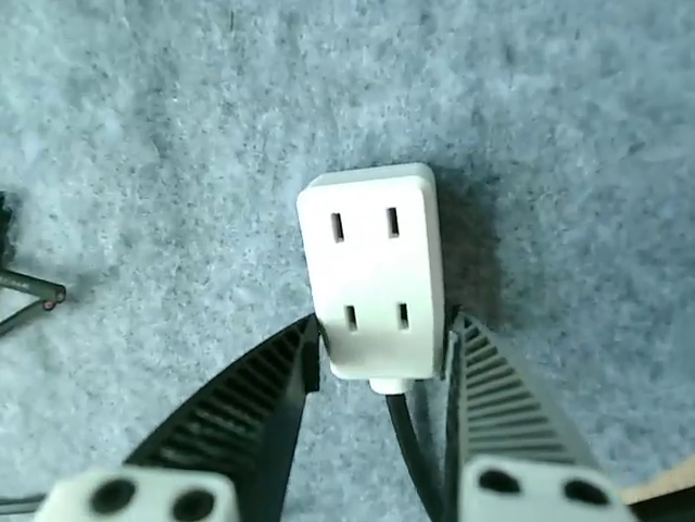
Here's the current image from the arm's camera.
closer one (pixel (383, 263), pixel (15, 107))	pixel (383, 263)
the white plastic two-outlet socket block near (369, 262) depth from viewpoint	11.0 cm
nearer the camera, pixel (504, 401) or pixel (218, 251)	pixel (504, 401)
